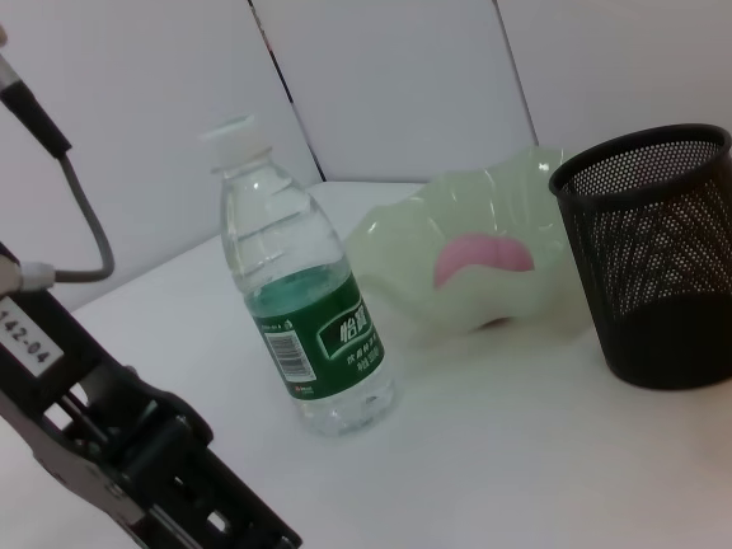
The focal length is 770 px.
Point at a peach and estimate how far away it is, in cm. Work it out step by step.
Pixel: (482, 258)
Edges: (436, 264), (526, 246)
Apparent size = sqrt((526 - 436)^2 + (264 - 246)^2) = 92 px
Physical size ≈ 5.7 cm
Depth = focal length * physical size / apparent size = 770 * 5.7 / 92 = 47.7 cm
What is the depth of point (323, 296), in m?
0.40
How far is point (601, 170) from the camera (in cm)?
39.8
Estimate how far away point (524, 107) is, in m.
0.67
